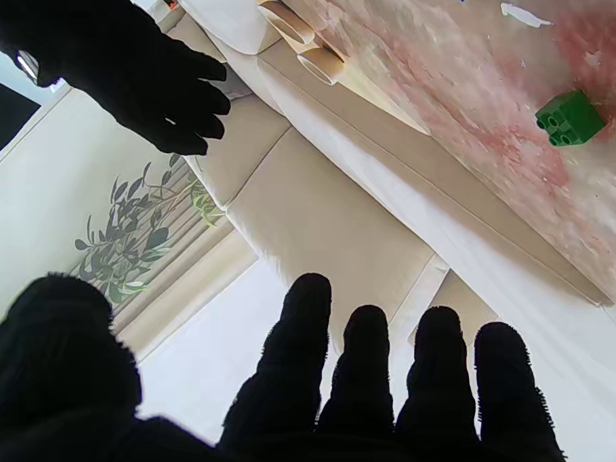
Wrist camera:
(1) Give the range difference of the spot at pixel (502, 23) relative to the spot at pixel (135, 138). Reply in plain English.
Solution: I'd say -60.3 cm.
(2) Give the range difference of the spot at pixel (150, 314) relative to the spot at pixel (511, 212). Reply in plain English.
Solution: I'd say 18.3 cm.
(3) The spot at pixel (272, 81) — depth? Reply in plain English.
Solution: 74.1 cm.
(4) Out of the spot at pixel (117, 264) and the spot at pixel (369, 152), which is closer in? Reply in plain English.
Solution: The spot at pixel (369, 152), by the look of it.
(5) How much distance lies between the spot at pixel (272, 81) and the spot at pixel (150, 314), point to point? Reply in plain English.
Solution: Roughly 49.8 cm.
